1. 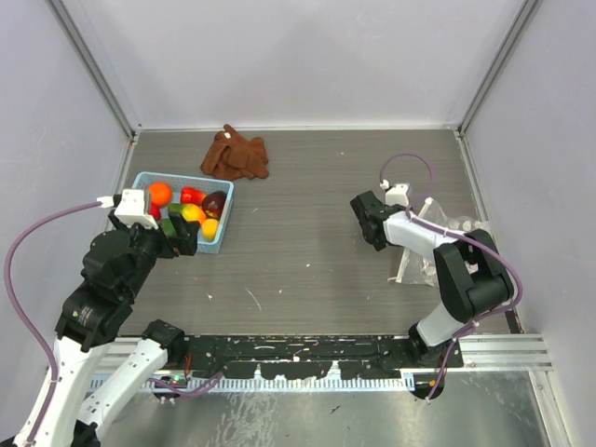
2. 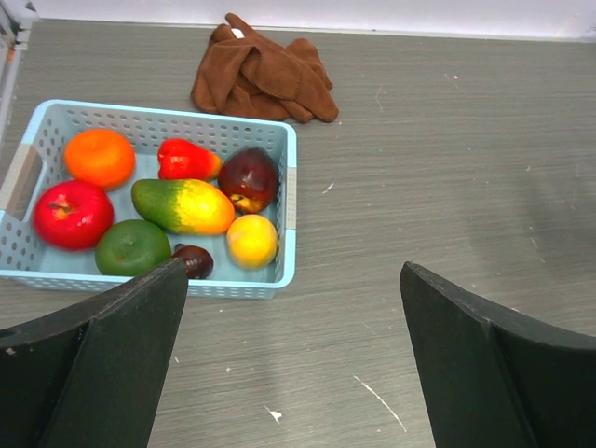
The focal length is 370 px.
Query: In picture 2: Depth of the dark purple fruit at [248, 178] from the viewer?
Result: 422 millimetres
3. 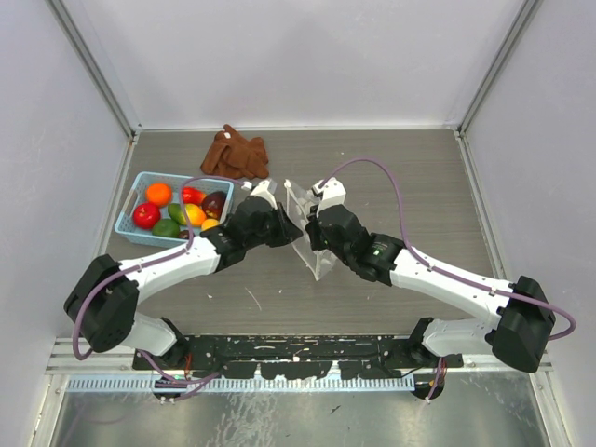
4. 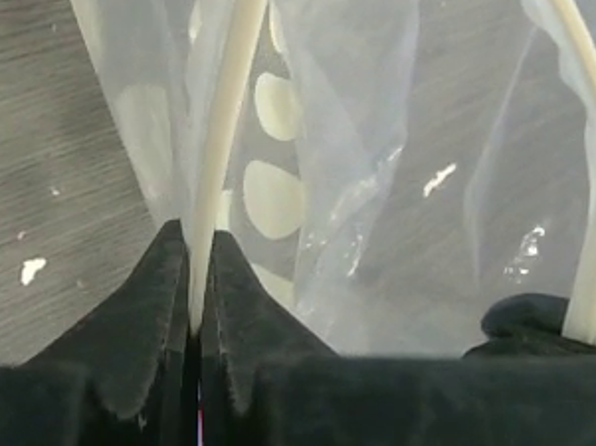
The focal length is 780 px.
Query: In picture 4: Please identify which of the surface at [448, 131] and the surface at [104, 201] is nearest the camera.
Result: the surface at [104, 201]
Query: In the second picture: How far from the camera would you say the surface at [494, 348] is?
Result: 78 millimetres
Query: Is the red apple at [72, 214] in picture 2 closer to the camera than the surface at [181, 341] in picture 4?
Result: nope
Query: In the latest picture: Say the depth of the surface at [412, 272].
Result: 439 millimetres
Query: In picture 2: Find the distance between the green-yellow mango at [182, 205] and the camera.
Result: 400 millimetres
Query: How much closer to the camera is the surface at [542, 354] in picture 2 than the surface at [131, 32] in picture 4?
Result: 224 millimetres
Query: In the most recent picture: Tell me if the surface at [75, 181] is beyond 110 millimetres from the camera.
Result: yep
